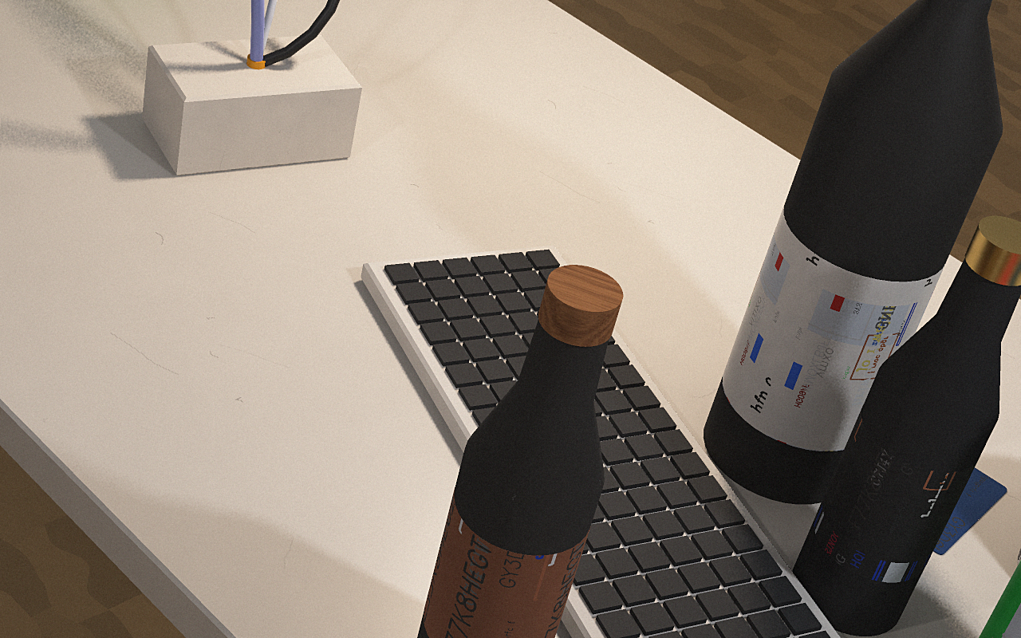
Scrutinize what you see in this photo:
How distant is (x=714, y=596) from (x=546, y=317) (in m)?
0.251

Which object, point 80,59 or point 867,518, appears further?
point 80,59

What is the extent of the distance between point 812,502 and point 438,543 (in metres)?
0.221

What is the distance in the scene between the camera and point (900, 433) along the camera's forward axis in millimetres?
795

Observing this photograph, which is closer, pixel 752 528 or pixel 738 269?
pixel 752 528

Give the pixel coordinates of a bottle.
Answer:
[530, 478]

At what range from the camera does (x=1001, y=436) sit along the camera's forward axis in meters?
1.029

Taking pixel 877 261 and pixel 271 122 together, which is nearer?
pixel 877 261

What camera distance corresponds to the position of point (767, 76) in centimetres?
316.9

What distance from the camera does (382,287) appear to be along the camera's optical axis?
99.7 cm

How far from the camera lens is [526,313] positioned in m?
1.000

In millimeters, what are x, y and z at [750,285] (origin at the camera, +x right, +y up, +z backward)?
(156, 22, -1104)

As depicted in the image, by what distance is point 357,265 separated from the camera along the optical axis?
1.034 meters

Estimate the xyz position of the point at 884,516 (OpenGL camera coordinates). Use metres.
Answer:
(0.180, -0.095, -0.820)

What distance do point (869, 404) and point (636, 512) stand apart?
142 mm

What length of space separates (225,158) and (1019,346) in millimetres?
529

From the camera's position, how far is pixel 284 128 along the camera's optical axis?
1085 mm

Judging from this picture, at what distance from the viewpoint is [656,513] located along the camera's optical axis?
88.4cm
